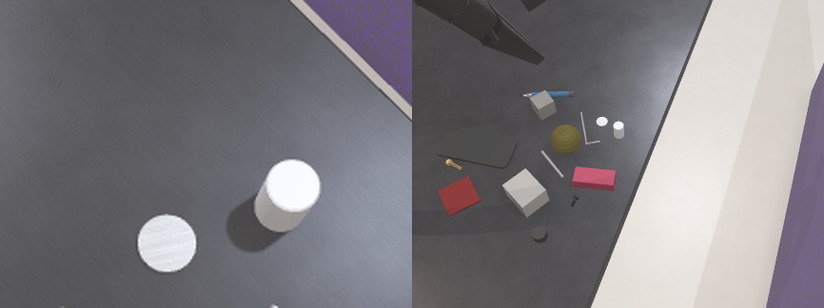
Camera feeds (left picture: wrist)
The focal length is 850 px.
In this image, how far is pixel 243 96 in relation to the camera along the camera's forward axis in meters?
0.35

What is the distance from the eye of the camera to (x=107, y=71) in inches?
13.74

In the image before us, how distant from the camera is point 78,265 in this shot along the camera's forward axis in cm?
32.2

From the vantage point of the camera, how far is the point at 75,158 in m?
0.34

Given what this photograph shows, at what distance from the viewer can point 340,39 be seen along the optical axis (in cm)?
107.8
